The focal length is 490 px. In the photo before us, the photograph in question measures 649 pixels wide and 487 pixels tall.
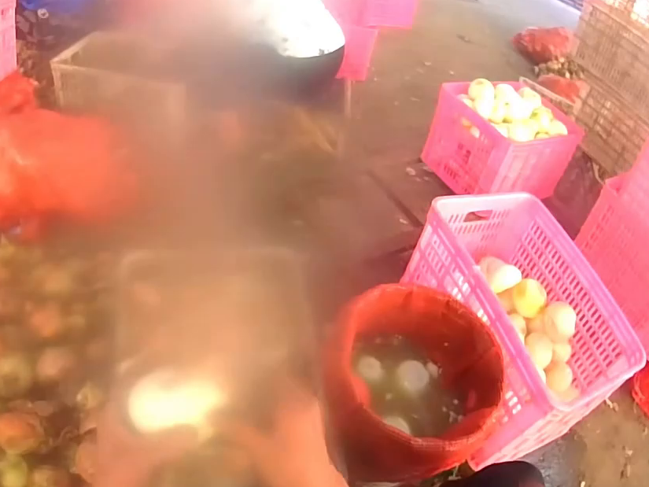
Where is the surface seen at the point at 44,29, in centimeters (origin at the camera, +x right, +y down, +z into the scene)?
(-106.0, -86.9, 154.9)

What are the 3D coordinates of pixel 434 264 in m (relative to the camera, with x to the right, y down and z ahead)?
(0.238, 0.044, 1.019)

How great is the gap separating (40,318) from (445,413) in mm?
828

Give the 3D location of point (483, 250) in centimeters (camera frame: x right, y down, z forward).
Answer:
(41.4, 1.9, 119.8)

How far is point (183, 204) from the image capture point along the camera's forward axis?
1333mm

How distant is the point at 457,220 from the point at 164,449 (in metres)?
0.849

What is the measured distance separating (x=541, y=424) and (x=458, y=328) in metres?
0.245

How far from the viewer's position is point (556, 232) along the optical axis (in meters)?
1.072

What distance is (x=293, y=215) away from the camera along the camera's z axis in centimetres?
156.4

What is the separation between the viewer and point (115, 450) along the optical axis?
0.358 m

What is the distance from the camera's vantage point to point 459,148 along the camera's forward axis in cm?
145.8

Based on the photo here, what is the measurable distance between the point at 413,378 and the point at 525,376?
219 mm

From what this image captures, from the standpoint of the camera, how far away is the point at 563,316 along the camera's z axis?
3.297 feet

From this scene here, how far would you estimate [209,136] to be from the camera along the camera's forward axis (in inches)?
54.77

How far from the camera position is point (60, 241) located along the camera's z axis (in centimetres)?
114.8

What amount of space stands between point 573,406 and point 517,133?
84.9cm

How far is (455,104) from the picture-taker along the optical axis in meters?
1.455
